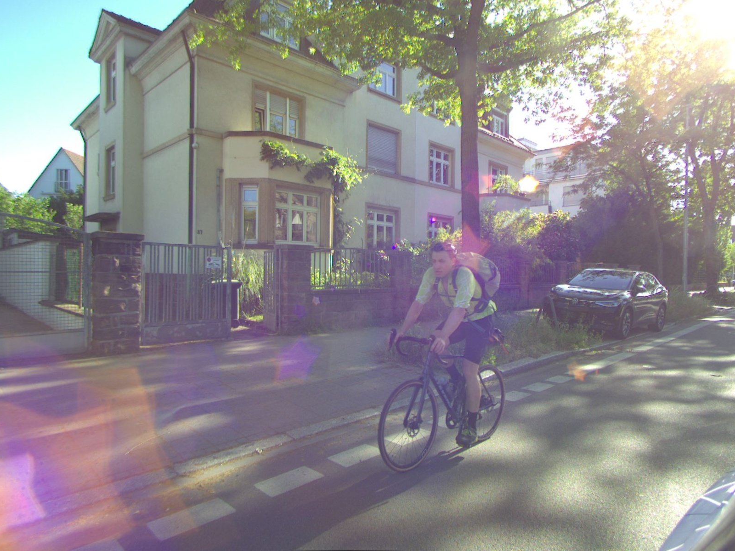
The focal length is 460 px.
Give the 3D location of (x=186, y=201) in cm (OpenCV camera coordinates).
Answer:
(-540, -211, 1332)

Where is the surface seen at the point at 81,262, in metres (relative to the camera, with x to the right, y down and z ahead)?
(-5.25, -0.22, 8.15)

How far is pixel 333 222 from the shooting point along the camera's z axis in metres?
15.9

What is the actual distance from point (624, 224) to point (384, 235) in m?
18.5

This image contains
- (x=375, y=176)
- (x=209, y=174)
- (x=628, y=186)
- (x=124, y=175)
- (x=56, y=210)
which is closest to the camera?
(x=209, y=174)

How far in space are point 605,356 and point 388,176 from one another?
39.3 ft

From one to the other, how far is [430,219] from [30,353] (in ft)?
55.6

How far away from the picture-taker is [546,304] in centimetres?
1022

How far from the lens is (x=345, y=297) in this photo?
10259 millimetres

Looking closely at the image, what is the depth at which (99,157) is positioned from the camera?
1742 cm

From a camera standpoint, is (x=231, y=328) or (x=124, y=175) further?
(x=124, y=175)

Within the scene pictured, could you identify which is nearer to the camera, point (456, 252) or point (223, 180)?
point (456, 252)

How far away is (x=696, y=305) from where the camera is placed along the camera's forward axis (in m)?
16.3

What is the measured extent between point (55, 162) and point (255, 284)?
53058 millimetres

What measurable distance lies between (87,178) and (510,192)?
68.1 ft

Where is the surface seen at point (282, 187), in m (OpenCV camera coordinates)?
(-2.60, -2.58, 13.69)

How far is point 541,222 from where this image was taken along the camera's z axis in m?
22.1

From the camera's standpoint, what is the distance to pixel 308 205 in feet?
47.4

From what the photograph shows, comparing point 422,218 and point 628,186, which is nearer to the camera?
point 422,218

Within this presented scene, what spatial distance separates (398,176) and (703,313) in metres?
12.3

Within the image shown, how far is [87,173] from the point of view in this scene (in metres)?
21.3

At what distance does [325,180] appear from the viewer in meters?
14.7

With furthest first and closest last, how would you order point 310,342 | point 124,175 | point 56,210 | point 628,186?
point 56,210 > point 628,186 > point 124,175 > point 310,342
